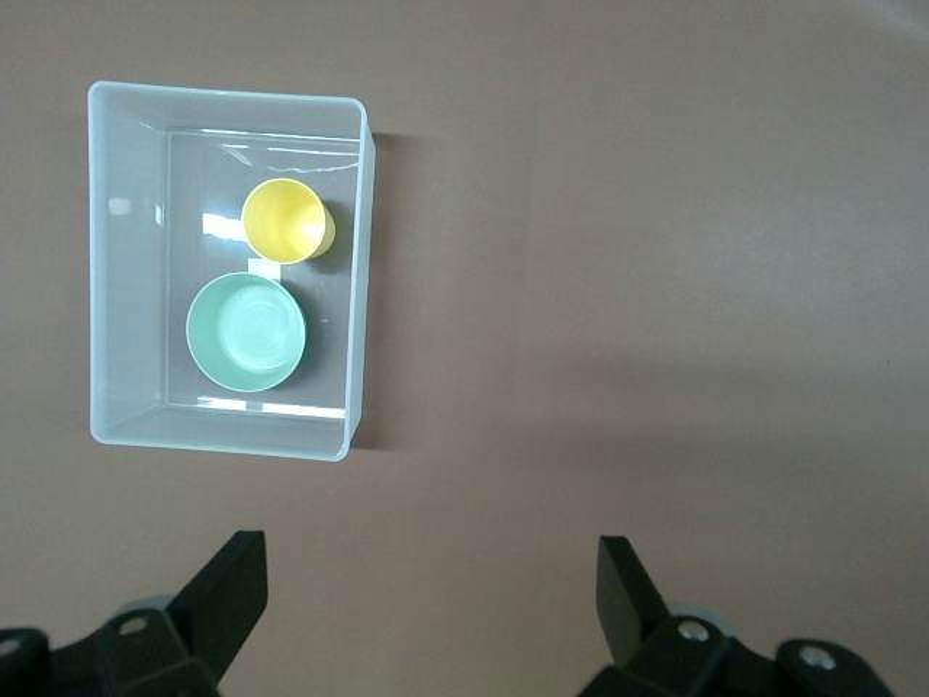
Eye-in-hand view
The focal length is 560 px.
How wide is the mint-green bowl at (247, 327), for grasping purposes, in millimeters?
Best guess: 118 mm.
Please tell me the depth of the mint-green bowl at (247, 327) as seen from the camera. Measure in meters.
Roughly 0.60 m.
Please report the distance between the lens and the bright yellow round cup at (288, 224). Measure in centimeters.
The camera is 58 cm from the bright yellow round cup at (288, 224).
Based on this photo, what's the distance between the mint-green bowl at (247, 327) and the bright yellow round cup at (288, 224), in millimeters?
Straight line: 119 mm.
